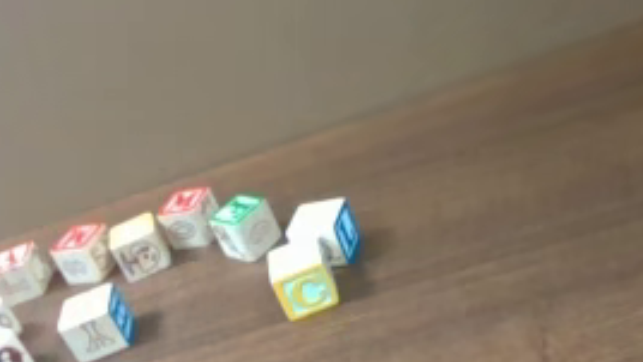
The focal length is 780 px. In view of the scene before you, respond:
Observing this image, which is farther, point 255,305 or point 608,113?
point 608,113

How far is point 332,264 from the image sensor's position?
0.47m

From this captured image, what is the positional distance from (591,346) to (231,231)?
241 millimetres

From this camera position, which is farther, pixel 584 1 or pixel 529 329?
pixel 584 1

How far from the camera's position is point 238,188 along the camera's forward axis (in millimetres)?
604

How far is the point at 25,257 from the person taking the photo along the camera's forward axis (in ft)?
1.84

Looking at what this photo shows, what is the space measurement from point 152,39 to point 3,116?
0.451 ft

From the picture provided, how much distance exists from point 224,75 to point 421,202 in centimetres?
21.4

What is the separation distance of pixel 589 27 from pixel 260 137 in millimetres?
283

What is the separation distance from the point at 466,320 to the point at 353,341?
0.06 m

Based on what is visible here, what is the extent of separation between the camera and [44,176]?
0.66 m

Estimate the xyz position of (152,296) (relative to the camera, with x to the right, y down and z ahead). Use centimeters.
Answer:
(-10.6, 7.2, 51.3)

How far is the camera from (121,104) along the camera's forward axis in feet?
2.08

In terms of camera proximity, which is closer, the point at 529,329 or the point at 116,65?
the point at 529,329

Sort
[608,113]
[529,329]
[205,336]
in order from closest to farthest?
[529,329] → [205,336] → [608,113]

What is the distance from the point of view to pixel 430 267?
43.3cm

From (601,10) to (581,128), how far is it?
15.5 centimetres

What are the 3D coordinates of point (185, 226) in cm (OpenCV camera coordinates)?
(-8.9, 3.0, 53.5)

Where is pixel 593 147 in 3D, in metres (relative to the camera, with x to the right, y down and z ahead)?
(0.171, -0.021, 0.475)

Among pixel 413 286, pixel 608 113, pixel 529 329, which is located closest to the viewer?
pixel 529 329

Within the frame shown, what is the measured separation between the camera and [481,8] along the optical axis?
599mm

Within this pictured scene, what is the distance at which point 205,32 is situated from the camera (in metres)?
0.60

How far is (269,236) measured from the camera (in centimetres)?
50.8
